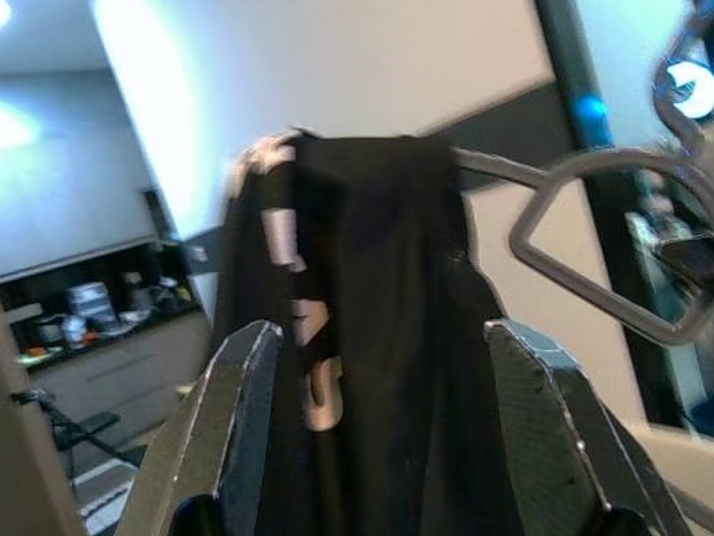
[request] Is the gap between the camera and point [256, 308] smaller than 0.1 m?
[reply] no
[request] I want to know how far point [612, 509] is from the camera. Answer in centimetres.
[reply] 6.6
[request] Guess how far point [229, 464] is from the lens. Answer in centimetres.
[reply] 6.9
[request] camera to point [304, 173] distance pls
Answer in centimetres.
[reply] 22.9
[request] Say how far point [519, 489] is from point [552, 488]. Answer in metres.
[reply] 0.011
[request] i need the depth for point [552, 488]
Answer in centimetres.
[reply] 7.7
